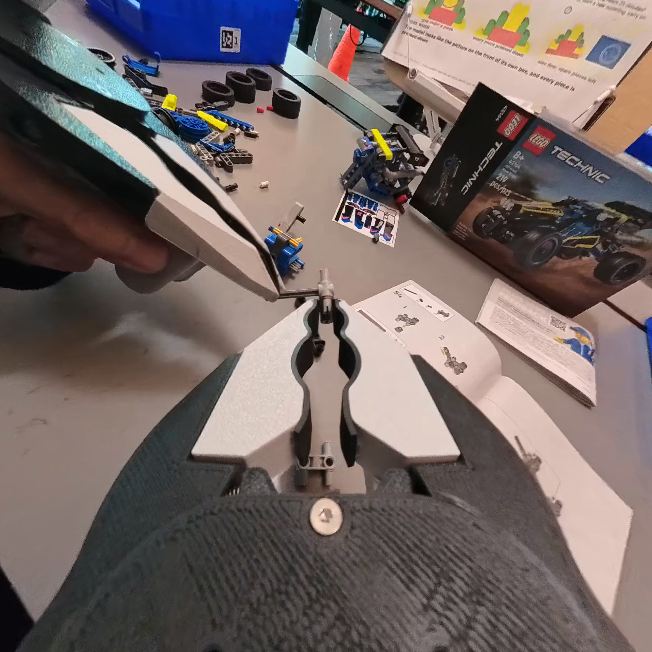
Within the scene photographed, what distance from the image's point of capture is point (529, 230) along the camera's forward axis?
316 millimetres

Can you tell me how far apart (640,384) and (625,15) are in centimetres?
40.4

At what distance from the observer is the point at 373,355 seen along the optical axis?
94 millimetres

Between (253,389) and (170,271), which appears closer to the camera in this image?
(253,389)

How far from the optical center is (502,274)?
36.2 cm

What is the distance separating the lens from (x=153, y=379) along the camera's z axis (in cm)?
16.8

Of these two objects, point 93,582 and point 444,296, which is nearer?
point 93,582

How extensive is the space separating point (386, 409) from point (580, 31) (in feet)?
1.661

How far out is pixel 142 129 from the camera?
135 millimetres

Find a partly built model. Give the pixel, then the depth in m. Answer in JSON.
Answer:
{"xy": [384, 162], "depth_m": 0.342}

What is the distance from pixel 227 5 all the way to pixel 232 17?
0.056 feet

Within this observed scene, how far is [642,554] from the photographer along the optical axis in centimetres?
20.0

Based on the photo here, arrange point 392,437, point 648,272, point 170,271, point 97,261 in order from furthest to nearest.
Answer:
point 648,272 > point 97,261 > point 170,271 > point 392,437

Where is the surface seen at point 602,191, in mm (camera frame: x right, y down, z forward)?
(269, -132, 267)

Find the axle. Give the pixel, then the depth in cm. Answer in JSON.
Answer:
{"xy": [300, 291], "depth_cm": 14.7}

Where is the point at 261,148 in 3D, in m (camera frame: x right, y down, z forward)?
(-0.084, -0.231, 0.356)

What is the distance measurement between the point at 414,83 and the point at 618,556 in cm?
53.9

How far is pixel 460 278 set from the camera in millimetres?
329

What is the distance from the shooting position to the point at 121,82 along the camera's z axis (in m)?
0.140

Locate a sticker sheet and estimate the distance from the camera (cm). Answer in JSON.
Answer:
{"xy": [368, 220], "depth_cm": 33.8}
